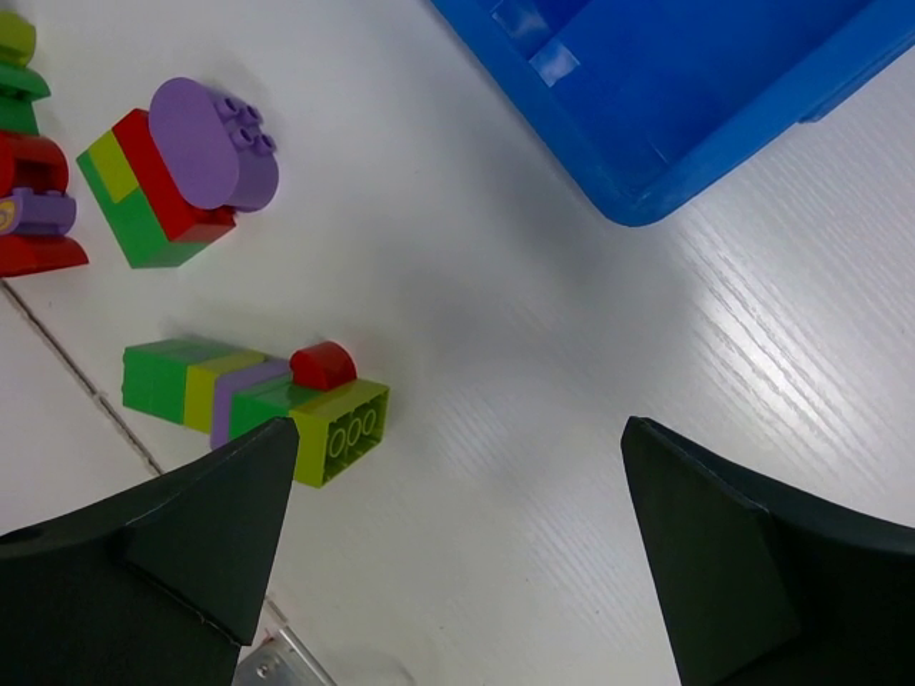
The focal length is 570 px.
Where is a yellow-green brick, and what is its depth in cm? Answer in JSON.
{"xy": [106, 153], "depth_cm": 27.8}
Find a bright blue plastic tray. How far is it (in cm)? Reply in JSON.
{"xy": [649, 96], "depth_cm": 23.2}
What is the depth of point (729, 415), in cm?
24.7
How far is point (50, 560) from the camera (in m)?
0.062
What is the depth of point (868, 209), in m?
0.220
